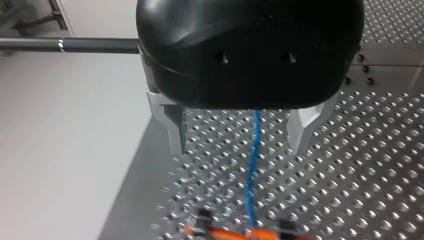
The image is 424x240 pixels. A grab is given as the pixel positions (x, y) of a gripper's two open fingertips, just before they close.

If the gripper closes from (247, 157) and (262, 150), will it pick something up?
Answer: No

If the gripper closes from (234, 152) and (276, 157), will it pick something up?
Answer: Yes

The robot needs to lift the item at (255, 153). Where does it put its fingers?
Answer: [[246, 112], [273, 164]]

